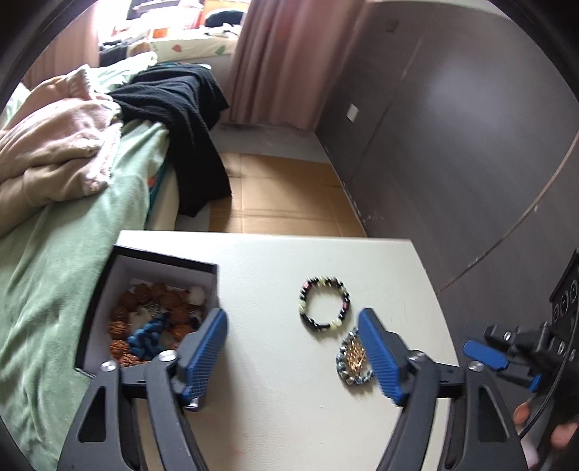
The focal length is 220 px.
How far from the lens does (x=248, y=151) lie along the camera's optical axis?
117.6cm

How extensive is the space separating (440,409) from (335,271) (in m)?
0.242

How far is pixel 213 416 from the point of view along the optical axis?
14.6 centimetres

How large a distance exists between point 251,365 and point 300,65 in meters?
1.509

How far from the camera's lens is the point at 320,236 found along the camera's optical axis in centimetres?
91.9

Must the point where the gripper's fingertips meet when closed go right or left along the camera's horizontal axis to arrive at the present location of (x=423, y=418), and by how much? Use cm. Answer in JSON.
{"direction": "right", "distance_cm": 3.8}

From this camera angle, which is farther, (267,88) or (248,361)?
(267,88)

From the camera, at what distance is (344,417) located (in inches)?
6.72

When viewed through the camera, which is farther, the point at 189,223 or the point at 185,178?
the point at 189,223

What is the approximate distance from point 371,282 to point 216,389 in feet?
0.724

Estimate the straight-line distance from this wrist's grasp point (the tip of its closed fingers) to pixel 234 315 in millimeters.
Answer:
101

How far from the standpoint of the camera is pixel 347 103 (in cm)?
107.9

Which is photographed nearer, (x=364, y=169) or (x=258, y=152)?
(x=364, y=169)

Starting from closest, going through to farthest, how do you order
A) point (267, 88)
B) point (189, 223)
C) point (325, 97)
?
1. point (189, 223)
2. point (267, 88)
3. point (325, 97)

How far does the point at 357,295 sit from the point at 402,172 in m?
0.713

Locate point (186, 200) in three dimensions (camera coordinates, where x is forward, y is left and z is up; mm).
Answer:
(717, 375, 184)

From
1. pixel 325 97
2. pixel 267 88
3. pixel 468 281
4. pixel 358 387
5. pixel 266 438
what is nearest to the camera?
pixel 266 438

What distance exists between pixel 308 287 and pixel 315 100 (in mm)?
1454

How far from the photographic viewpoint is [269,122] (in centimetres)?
135.3

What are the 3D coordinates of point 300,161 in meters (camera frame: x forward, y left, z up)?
(1.241, -0.053, 0.533)

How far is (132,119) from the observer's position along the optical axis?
0.358m

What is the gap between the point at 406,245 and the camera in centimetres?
33.6

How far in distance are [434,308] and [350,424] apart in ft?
0.678

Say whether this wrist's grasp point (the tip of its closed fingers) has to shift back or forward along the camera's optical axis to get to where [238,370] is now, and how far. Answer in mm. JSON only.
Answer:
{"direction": "forward", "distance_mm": 48}

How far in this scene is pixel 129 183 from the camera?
282 mm

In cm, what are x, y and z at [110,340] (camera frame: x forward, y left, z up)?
(13.1, 15.2, -7.5)

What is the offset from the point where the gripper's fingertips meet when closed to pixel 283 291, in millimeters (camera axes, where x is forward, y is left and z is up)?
(109, 9, -8)
